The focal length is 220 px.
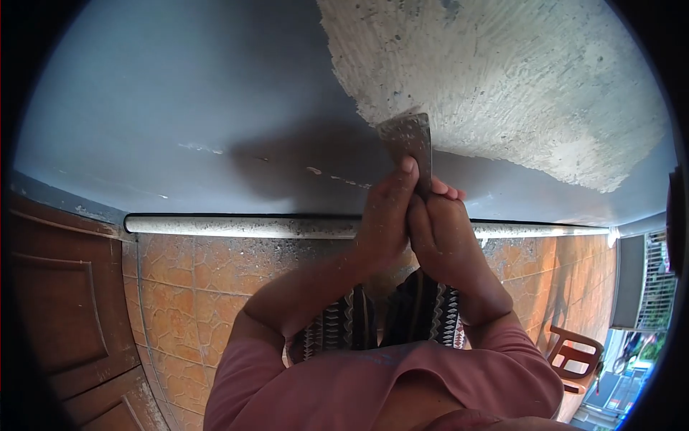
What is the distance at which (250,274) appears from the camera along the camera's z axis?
62.7 cm

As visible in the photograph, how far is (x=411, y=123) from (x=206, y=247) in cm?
69.9

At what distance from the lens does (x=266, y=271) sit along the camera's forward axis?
637 millimetres

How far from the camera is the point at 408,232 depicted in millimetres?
210

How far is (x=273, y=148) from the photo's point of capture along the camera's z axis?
243 millimetres

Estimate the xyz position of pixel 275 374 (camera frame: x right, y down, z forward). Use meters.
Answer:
(-0.076, 0.162, 0.185)

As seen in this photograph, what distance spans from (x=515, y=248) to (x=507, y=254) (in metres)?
0.07

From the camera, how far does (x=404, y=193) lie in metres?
0.20

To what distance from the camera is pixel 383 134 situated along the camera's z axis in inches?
8.13

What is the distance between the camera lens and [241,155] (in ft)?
0.83

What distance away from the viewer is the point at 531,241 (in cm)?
78.7

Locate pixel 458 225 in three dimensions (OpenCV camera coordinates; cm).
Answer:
(10.1, 0.3, 18.2)

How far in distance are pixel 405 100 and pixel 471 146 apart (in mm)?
124

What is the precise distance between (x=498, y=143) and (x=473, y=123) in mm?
64

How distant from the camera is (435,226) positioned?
0.633ft

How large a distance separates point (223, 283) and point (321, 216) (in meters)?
0.39

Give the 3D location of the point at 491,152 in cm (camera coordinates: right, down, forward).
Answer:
(19.2, -9.3, 23.7)
